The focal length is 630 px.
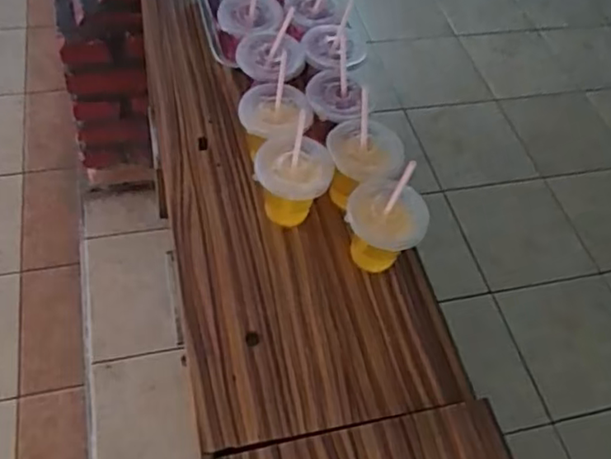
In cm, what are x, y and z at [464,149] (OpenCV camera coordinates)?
(44.7, -23.0, 175.6)

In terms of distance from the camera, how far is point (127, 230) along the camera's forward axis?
55.73 inches

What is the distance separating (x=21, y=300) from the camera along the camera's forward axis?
1.383 m

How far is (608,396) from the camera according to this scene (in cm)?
135.4

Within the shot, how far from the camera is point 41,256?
56.97 inches

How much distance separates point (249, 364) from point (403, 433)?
0.575 ft

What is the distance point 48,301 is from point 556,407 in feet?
3.618

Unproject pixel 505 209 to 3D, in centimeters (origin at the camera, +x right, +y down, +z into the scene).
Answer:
(51.0, -5.6, 161.5)

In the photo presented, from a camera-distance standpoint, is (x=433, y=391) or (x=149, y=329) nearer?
(x=433, y=391)

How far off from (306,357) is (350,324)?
0.068 meters

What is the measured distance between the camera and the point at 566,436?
51.77 inches

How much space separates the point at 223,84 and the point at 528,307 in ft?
2.998

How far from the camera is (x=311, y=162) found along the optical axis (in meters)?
0.737

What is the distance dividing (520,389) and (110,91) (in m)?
1.037

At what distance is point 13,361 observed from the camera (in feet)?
4.350

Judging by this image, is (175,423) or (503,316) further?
(503,316)

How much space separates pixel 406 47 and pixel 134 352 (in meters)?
1.202

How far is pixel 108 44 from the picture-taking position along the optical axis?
3.689ft

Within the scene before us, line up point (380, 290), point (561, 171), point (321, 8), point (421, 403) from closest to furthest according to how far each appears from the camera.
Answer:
1. point (421, 403)
2. point (380, 290)
3. point (321, 8)
4. point (561, 171)

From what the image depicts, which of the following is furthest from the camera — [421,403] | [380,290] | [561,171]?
[561,171]

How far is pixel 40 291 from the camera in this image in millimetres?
1401

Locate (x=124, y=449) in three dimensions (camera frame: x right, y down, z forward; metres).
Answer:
(-0.327, 0.392, 1.164)

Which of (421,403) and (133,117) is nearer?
(421,403)
